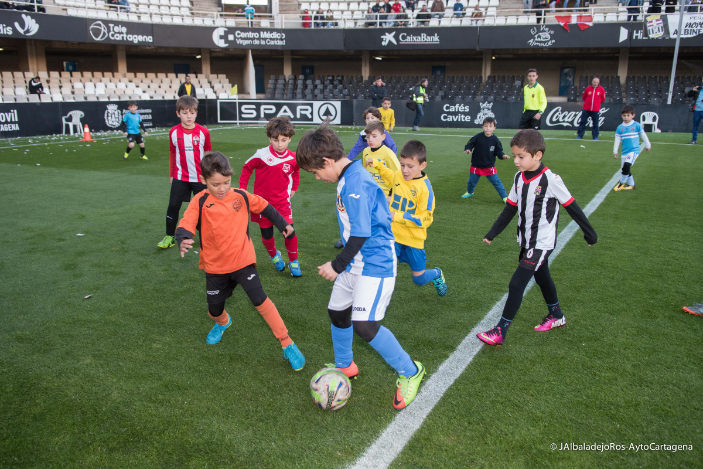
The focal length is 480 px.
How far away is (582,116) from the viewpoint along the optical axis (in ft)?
57.7

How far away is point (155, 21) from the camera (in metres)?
28.4

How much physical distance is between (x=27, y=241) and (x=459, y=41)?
26254 mm

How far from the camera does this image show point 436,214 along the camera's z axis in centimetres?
806

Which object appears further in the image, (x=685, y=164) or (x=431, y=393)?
(x=685, y=164)

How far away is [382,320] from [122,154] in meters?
13.0

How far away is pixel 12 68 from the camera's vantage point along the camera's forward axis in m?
30.2

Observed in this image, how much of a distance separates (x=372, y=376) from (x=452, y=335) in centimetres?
94

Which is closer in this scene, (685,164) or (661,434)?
(661,434)

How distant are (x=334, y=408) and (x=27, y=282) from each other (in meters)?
4.05

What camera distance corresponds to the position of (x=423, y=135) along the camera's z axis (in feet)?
64.4

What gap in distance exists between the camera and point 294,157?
5574 mm

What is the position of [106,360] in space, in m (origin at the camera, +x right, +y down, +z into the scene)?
(-1.94, 1.00, 3.81)

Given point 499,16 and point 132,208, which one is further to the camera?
point 499,16

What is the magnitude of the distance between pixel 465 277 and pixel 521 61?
30746 mm

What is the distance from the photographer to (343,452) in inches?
112

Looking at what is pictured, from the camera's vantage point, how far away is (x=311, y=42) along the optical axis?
29281 mm

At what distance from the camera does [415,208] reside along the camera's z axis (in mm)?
4520

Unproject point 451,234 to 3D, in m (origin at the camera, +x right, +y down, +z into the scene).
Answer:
(1.45, 0.00, 6.96)

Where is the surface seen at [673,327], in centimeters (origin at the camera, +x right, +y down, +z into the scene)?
(282, 81, 422)

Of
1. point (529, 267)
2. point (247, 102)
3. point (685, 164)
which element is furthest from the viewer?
point (247, 102)

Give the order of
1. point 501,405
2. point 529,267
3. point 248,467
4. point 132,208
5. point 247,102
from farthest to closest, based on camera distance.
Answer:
point 247,102 > point 132,208 > point 529,267 > point 501,405 > point 248,467

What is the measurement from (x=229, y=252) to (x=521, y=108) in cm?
2109
